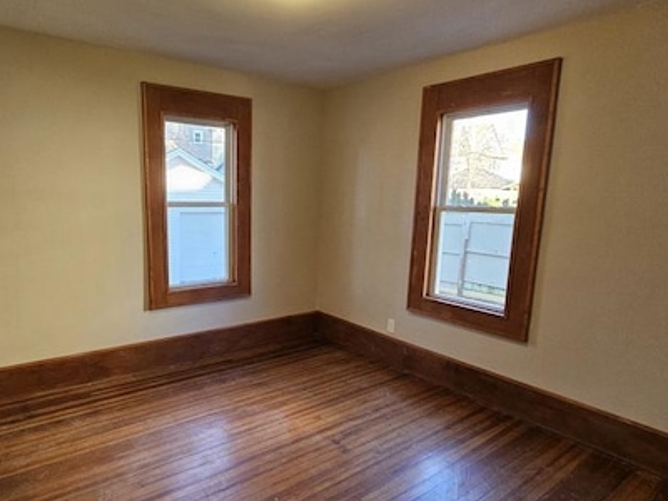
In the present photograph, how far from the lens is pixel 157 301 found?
3.53 m

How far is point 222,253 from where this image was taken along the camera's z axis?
4.01 metres

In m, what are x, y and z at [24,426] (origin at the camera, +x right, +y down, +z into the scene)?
(-1.96, 1.11, 2.55)

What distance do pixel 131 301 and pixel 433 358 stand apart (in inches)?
97.1

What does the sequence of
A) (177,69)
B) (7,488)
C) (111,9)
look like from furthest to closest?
(177,69) > (111,9) > (7,488)

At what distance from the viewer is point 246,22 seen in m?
2.77

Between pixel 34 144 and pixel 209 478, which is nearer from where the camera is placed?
pixel 209 478

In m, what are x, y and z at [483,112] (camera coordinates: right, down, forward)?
(1.02, -0.95, 3.38)

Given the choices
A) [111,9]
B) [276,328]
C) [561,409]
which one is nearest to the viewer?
[111,9]

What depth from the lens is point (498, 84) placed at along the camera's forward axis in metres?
3.22

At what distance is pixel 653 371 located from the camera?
265 centimetres

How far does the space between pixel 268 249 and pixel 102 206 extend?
157cm

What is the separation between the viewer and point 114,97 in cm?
319

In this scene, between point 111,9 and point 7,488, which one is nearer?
point 7,488

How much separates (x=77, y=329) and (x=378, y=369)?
97.1 inches

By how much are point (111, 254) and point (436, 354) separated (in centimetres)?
267

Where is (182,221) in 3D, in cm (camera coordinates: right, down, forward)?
(-129, -23, 369)

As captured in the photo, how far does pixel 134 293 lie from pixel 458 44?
297cm

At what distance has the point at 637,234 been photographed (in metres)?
2.70

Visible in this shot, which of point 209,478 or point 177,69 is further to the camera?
point 177,69

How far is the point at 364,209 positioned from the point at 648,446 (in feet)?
8.56

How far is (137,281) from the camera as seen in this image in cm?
342

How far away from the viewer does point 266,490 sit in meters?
2.16
